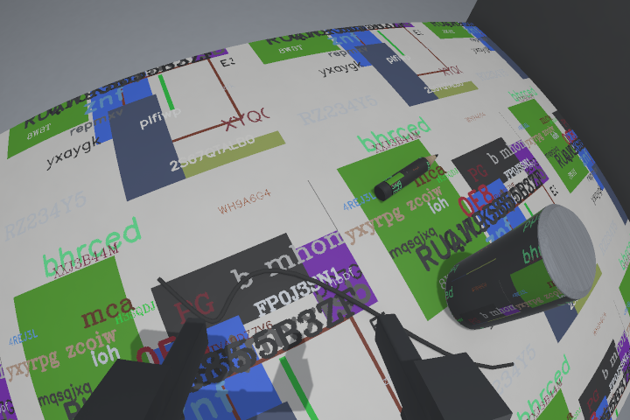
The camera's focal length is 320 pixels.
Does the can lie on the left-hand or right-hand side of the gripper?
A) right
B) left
A

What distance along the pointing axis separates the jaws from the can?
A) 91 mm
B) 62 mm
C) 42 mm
C

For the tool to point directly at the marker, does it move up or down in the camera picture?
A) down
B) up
B

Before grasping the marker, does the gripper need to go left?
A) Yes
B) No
B

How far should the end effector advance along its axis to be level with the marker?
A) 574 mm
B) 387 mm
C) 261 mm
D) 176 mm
D

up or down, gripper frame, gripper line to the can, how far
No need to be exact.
Up by 1 mm

